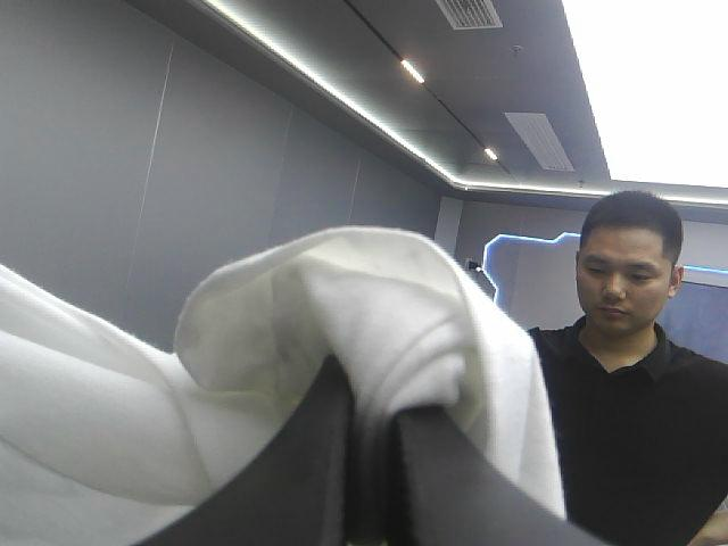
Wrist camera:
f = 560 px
If you measured straight from point (25, 42) to point (162, 199) with a ruler, what would you get (centimeters)?
89

If you measured straight from point (662, 287) to point (222, 507) with a ruler, what would you get (centimeters)?
108

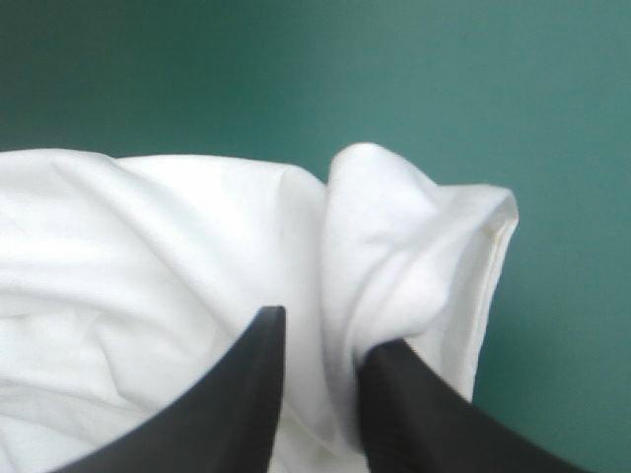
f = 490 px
If you measured straight from point (529, 273) to point (23, 287) with a ruler, what would you get (centimeters)?
20

If you measured straight from point (24, 75) to point (587, 72) with a ruler, what would you get (centimeters)?
25

